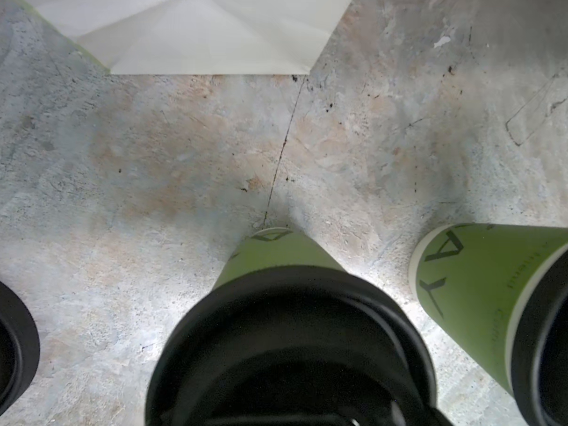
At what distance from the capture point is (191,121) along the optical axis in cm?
18.5

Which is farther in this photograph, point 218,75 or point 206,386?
point 218,75

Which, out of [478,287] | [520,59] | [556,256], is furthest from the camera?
[520,59]

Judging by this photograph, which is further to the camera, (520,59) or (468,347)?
(520,59)

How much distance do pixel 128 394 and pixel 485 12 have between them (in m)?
0.32

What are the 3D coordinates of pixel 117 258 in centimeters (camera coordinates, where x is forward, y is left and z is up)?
(18.6, 9.8, -2.6)

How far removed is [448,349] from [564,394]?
0.13 meters

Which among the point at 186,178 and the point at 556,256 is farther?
the point at 186,178

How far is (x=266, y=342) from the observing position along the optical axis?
0.234 feet

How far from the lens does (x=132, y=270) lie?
18.8 centimetres

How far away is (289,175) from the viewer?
0.640 ft

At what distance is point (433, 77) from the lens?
201 mm

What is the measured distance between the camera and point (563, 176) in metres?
0.22

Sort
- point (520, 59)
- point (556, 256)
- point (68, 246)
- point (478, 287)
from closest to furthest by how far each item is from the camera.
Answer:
1. point (556, 256)
2. point (478, 287)
3. point (68, 246)
4. point (520, 59)

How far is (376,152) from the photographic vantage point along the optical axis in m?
0.20

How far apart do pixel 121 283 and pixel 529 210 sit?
0.909 feet

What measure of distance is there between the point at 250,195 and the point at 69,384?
154 mm

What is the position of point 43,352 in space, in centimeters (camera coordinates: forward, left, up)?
(18.5, 14.3, -7.8)

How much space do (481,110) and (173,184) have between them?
0.656 ft

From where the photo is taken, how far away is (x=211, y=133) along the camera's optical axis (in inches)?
7.35

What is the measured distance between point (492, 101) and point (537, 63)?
38 mm

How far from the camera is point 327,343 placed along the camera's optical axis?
0.07 m

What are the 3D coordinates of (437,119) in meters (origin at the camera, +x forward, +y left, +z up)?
(0.204, -0.099, 0.055)
